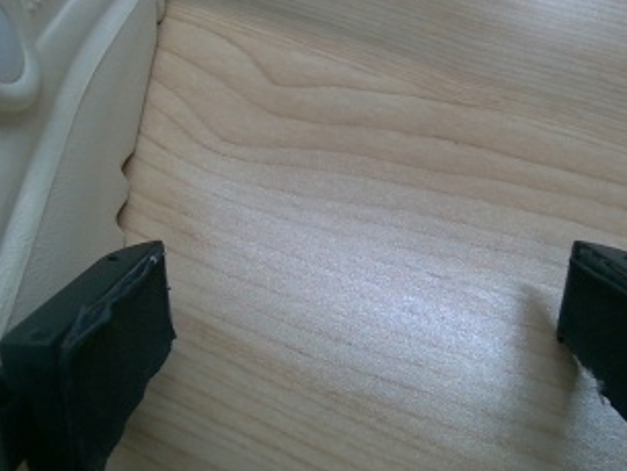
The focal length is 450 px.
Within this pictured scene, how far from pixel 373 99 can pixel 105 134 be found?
0.07 meters

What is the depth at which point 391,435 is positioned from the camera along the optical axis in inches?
3.80

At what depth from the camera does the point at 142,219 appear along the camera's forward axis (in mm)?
123

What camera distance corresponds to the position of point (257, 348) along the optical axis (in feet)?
0.35

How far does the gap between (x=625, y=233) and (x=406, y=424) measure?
7.3 centimetres

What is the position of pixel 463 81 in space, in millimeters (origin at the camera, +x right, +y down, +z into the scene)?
(45, -47, 134)

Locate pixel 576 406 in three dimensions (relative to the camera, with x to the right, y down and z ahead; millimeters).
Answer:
(58, 37, 96)

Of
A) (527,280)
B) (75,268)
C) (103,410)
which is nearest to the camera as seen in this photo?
(103,410)

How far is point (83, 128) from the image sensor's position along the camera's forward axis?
0.10m

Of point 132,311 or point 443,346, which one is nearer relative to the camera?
point 132,311

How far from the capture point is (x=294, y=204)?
121 millimetres

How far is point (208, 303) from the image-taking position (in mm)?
112

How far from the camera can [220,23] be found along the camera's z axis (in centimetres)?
15.2

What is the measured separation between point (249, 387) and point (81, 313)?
0.05 metres

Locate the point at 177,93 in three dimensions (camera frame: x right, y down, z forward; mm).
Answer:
(-42, -44, 140)

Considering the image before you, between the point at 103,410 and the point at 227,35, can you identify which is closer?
the point at 103,410

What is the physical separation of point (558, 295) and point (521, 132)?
0.05 m

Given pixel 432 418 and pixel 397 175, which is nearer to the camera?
pixel 432 418

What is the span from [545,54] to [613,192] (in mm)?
50

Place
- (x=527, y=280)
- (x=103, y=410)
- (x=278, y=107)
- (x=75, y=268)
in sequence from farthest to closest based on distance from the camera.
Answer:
1. (x=278, y=107)
2. (x=527, y=280)
3. (x=75, y=268)
4. (x=103, y=410)

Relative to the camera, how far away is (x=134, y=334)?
7.3cm

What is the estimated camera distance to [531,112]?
0.418ft

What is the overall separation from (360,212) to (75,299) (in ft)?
0.24
